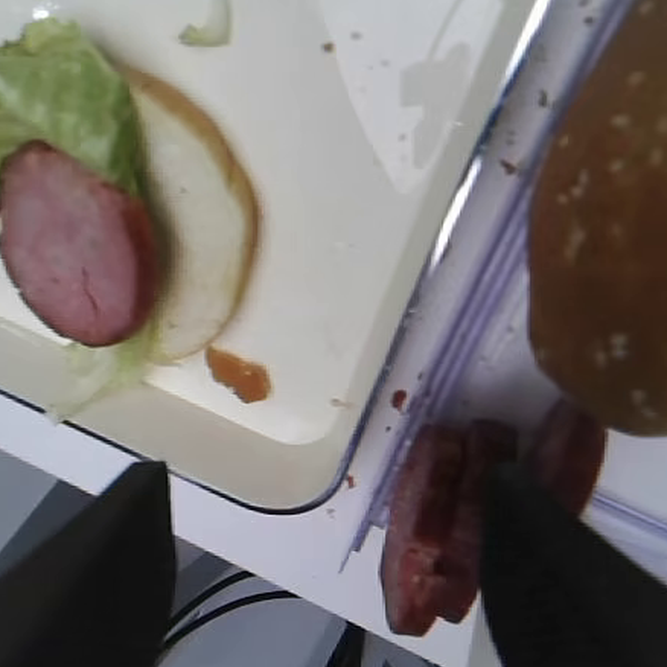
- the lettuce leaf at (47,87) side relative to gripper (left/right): Left.
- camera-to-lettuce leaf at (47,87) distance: 188 millimetres.
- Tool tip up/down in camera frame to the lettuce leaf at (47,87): Up.
